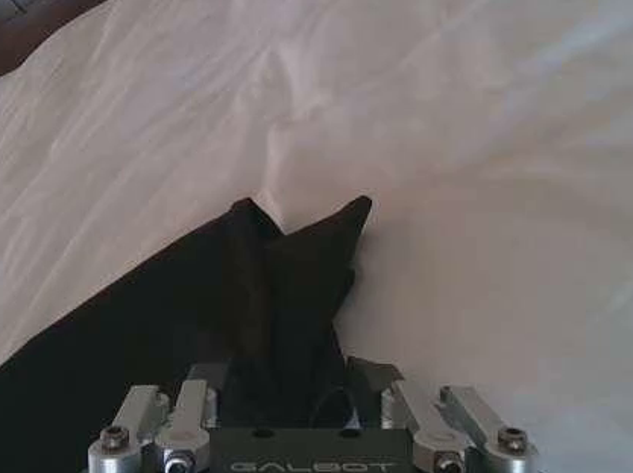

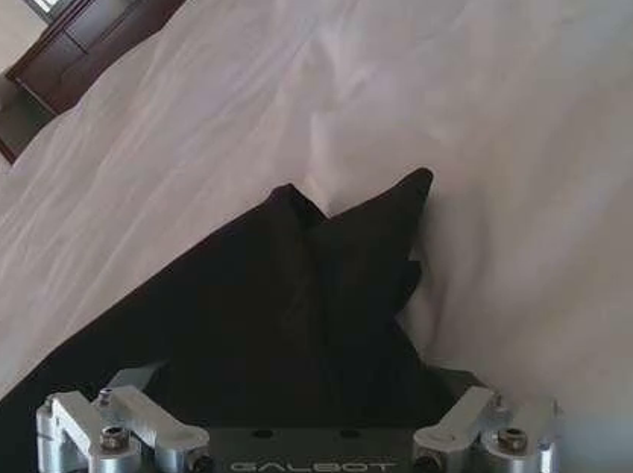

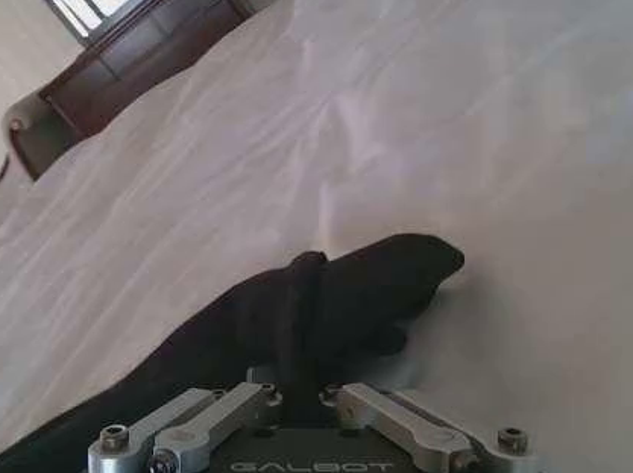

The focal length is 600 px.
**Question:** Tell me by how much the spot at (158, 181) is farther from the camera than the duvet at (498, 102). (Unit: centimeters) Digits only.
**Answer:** 33

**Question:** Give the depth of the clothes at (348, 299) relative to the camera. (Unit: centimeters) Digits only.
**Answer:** 23

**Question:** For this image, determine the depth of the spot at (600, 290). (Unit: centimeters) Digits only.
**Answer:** 20

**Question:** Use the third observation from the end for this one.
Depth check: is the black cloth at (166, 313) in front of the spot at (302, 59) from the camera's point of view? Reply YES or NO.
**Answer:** YES

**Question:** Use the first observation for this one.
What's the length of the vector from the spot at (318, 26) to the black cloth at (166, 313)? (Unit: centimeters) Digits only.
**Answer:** 28

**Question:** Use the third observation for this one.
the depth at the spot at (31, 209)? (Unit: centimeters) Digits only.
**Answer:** 130

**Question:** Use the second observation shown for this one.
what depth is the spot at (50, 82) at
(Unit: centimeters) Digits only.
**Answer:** 300

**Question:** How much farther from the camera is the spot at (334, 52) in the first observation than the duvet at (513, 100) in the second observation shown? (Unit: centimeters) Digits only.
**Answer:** 17

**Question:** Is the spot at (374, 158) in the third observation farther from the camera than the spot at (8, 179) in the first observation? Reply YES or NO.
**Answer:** NO

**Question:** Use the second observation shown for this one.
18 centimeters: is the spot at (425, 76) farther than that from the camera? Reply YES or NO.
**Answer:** YES

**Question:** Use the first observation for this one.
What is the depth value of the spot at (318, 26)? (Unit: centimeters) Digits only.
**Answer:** 47

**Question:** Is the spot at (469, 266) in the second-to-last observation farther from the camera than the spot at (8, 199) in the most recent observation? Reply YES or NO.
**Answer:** NO

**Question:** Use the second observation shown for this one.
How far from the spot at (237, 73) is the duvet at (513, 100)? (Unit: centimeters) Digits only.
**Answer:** 41

